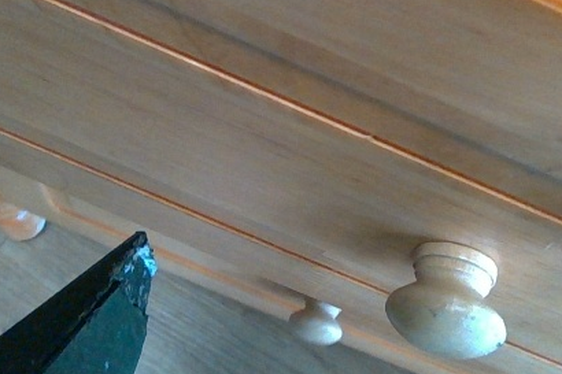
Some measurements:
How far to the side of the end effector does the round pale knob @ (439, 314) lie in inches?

Right by 0.6 inches.

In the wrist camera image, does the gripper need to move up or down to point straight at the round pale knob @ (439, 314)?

Down.

